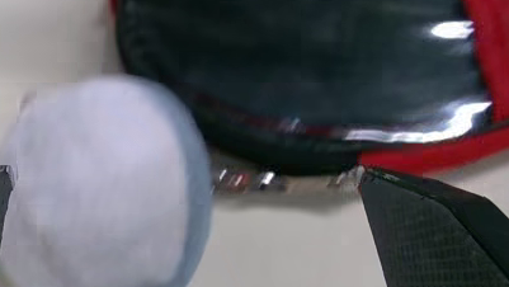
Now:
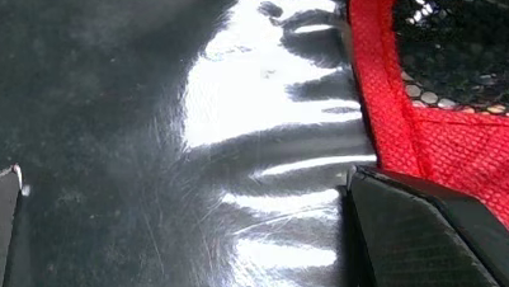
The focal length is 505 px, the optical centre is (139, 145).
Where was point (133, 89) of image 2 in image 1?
out of view
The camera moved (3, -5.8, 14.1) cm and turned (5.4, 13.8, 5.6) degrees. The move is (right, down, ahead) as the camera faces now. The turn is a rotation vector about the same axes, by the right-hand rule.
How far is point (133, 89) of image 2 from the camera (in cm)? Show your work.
In image 1: out of view, so can't triangulate
Depth by eye ≈ 11.8 cm
